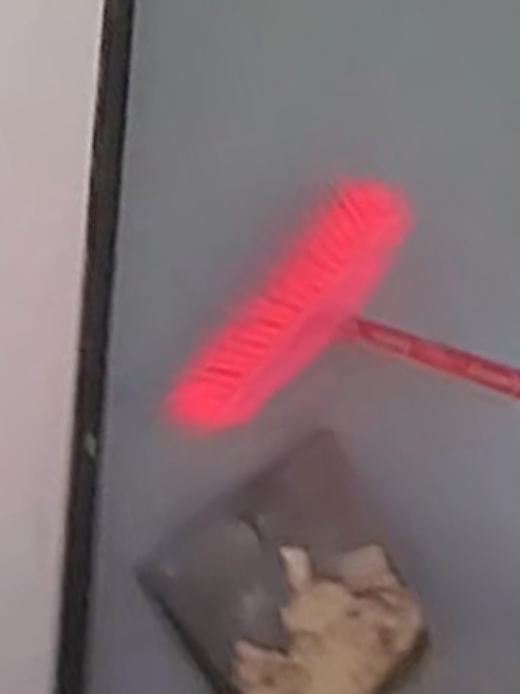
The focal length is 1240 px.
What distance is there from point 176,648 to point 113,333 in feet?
1.130

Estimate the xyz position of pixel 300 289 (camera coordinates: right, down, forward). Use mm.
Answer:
(41, -58, 1242)

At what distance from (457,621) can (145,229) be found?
579 millimetres

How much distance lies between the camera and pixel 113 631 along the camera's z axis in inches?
54.30

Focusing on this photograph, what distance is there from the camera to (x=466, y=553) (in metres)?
1.258

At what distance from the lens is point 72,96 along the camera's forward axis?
53.13 inches

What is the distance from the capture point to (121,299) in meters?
1.448

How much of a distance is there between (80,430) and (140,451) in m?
0.092

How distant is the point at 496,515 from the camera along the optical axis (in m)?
1.272

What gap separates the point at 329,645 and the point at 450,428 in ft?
0.797

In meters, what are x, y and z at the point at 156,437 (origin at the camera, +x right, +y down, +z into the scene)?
(-0.116, 0.099, 1.441)

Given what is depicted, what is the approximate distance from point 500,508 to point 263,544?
0.804 feet

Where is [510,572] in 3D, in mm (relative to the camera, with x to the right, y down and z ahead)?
(252, 224, 1265)

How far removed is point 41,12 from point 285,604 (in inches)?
26.03

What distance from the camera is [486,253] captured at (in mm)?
2058

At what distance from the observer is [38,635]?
1.264 metres

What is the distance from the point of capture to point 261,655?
1.312m

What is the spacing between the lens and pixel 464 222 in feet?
6.790
